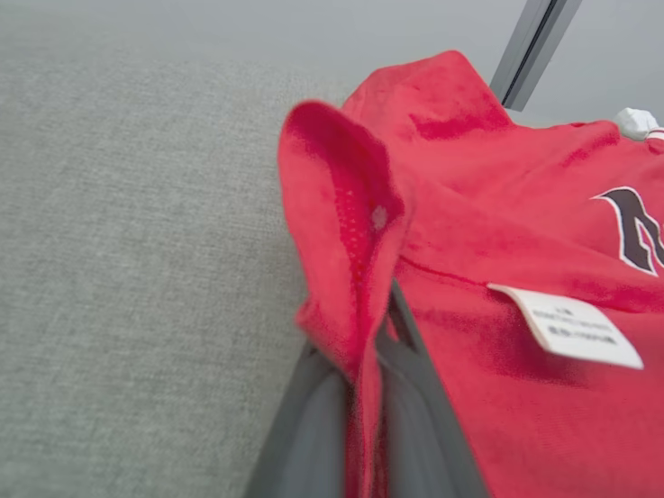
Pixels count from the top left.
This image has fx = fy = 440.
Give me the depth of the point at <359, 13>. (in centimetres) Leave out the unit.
55.3
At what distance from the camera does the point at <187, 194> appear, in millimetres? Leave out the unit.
172
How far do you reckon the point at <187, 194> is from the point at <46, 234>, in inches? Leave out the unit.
1.8
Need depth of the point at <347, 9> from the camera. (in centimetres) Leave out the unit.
55.1
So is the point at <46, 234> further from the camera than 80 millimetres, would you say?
yes
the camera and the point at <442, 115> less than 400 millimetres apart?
yes
